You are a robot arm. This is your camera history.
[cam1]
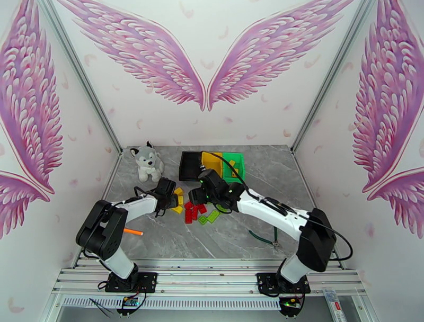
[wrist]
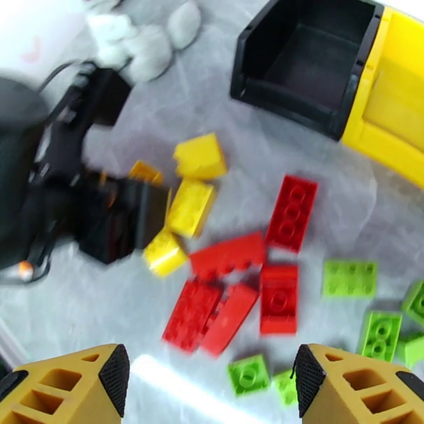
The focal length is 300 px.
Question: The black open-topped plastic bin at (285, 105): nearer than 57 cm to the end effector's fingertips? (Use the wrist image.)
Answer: yep

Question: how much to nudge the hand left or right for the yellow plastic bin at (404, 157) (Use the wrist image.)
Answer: right: 16.8 cm

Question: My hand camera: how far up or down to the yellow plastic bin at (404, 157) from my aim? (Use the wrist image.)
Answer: up: 3.1 cm

